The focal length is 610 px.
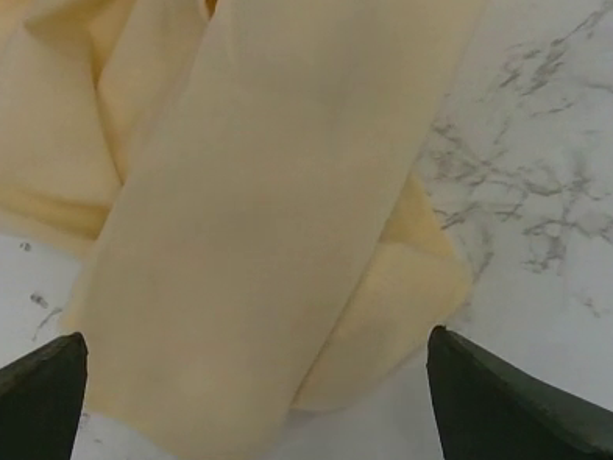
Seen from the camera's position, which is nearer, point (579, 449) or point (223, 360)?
point (579, 449)

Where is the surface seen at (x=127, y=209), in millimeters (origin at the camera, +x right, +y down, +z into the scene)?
(-55, -6, 183)

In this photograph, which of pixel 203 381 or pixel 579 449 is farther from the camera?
pixel 203 381

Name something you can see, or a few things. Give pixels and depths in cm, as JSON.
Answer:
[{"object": "cream t-shirt", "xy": [253, 175], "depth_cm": 17.1}, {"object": "bare marble table", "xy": [596, 128], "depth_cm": 17.5}]

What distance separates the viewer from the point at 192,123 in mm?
176

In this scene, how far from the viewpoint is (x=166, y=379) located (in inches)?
7.20

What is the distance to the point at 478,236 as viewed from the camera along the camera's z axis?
0.187 meters

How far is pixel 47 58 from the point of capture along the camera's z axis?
8.56 inches

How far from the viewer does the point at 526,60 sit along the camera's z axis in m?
0.185

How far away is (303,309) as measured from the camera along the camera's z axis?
0.172m

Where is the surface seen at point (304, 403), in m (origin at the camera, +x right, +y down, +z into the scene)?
(-0.001, 0.052, 0.182)

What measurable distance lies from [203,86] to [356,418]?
11.5cm

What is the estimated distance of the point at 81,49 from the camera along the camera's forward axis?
0.231 metres

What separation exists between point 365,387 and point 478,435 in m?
0.070

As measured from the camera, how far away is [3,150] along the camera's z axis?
208mm

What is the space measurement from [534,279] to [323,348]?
63mm

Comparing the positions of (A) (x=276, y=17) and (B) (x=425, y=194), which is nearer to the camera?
(A) (x=276, y=17)

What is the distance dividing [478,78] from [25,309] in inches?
8.42
